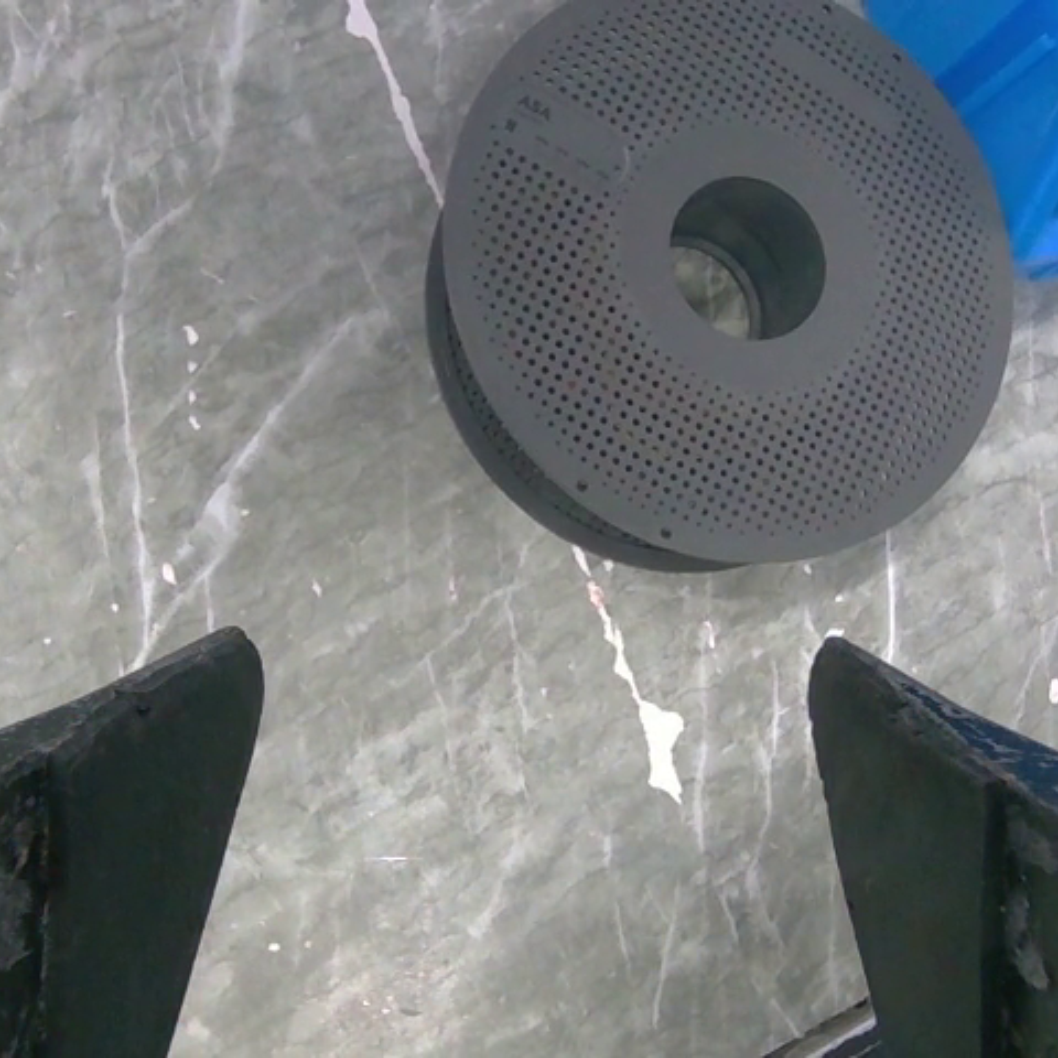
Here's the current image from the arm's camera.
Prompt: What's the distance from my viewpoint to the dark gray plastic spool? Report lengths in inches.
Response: 14.9 inches.

